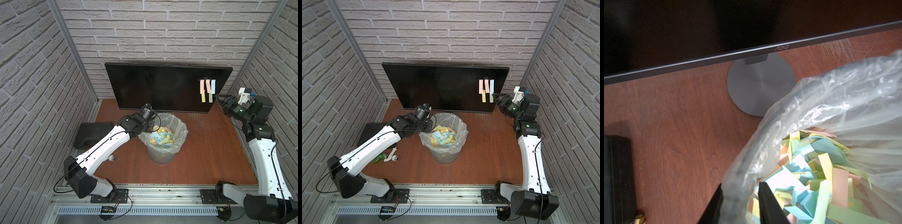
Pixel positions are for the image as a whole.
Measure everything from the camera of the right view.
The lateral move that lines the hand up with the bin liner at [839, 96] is 81 mm right.
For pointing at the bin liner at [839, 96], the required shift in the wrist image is up.
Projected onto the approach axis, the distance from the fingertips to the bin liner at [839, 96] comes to 39 mm.
